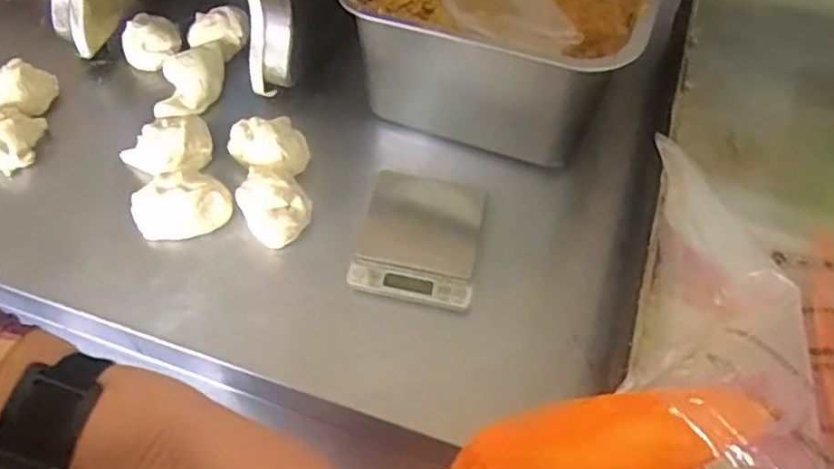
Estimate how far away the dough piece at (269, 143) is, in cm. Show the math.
Endpoints: (227, 147), (309, 148)
True span ≈ 8.0 cm
Span in the image = √((309 − 227)² + (148 − 147)²) = 82 px
Focal length ≈ 680 px
Distance = focal length × true span / span in the image = 680 × 8.0 / 82 = 66.3 cm
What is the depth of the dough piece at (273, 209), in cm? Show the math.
Endpoints: (272, 170), (272, 250)
True span ≈ 7.3 cm
Span in the image = 250 − 170 = 80 px
Distance = focal length × true span / span in the image = 680 × 7.3 / 80 = 62.0 cm
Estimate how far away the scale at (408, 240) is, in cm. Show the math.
Endpoints: (360, 228), (478, 253)
True span ≈ 10.7 cm
Span in the image = √((478 − 360)² + (253 − 228)²) = 121 px
Distance = focal length × true span / span in the image = 680 × 10.7 / 121 = 60.1 cm
